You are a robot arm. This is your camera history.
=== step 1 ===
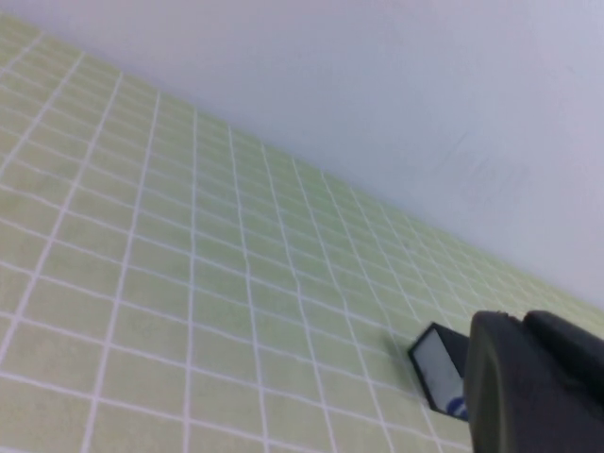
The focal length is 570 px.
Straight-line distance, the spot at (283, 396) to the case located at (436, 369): 155 mm.
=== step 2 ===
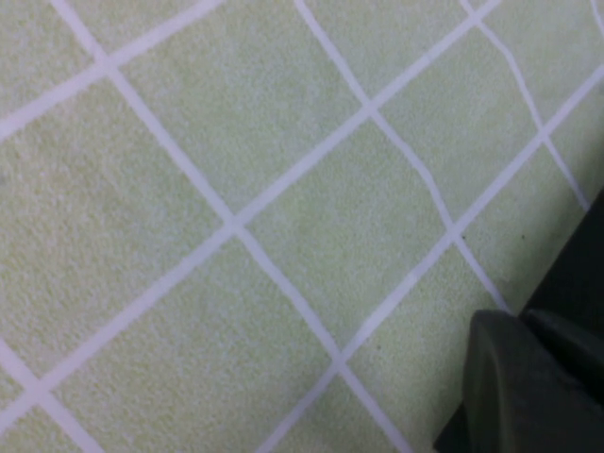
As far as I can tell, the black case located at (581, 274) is 151 mm from the camera.
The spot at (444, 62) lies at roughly 148 mm from the camera.
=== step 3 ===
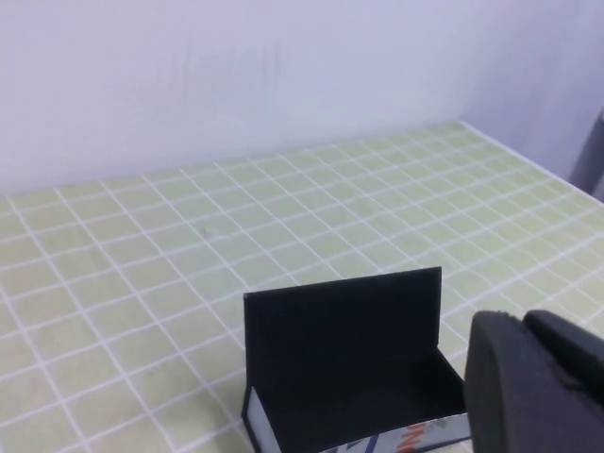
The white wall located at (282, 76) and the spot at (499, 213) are 328 mm apart.
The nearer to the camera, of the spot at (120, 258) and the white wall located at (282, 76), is the spot at (120, 258).
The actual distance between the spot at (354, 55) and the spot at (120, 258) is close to 422 mm.
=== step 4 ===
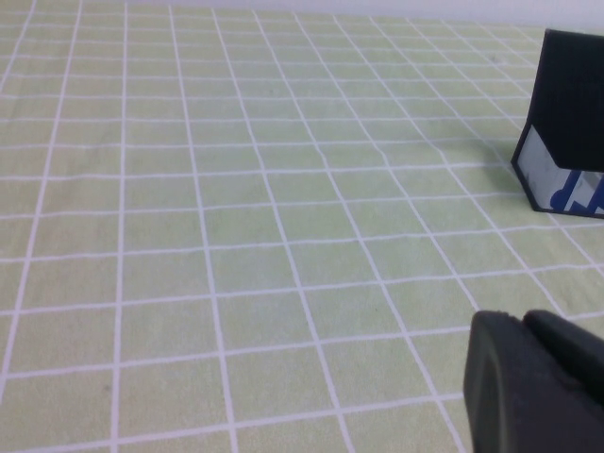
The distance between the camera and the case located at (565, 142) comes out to 422 mm.
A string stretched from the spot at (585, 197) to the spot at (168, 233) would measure 288 mm.
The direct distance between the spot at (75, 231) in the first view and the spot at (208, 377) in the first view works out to 144 mm.
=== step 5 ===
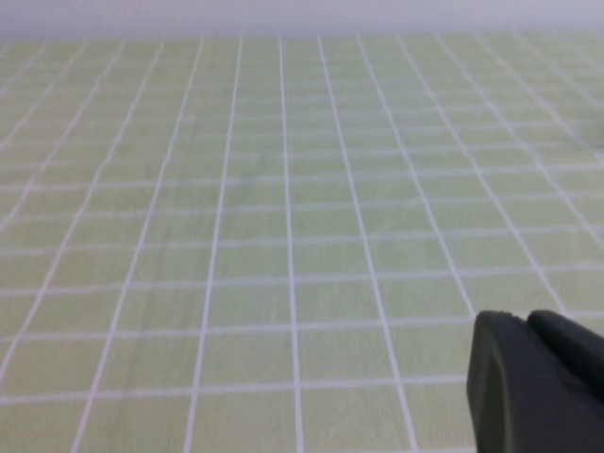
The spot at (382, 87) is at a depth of 600 mm.
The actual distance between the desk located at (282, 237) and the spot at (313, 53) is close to 393 mm.
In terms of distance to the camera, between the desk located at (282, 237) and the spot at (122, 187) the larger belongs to the spot at (122, 187).
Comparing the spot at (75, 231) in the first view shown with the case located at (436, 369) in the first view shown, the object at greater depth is the case located at (436, 369) in the first view shown.
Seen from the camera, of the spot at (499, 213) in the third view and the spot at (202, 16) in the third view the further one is the spot at (499, 213) in the third view.
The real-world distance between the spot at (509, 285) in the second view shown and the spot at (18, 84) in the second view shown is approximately 120 mm.
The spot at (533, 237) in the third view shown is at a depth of 702 mm.
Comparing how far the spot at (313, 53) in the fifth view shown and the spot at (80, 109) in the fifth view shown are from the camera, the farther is the spot at (313, 53) in the fifth view shown.
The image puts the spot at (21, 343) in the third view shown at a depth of 460 mm.
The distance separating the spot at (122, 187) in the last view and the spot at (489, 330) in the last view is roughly 383 mm.
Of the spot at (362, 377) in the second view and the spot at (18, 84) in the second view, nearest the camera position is the spot at (18, 84) in the second view.
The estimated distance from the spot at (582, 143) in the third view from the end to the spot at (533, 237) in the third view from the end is 642 mm.
